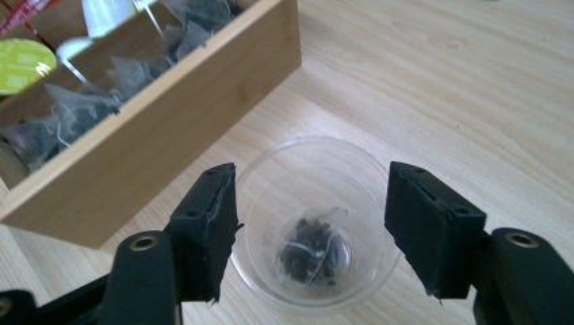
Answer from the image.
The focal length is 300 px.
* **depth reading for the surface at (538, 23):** 10.7 inches
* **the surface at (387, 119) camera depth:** 9.5 inches
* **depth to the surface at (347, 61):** 10.8 inches
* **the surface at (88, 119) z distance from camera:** 7.2 inches
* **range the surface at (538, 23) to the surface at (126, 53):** 14.2 inches
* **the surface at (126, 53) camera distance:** 8.8 inches
